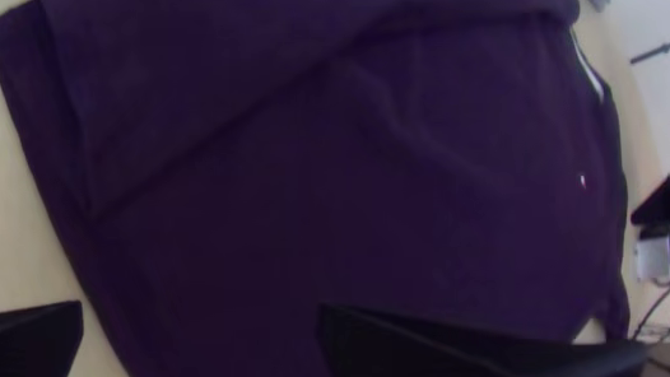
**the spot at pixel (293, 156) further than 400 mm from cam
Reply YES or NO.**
NO

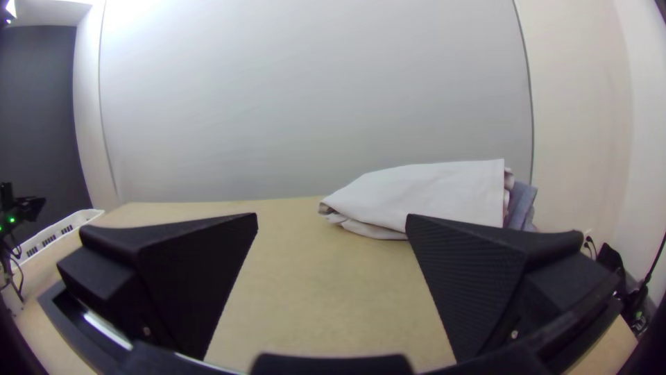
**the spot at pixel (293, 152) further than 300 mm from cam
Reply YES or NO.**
YES

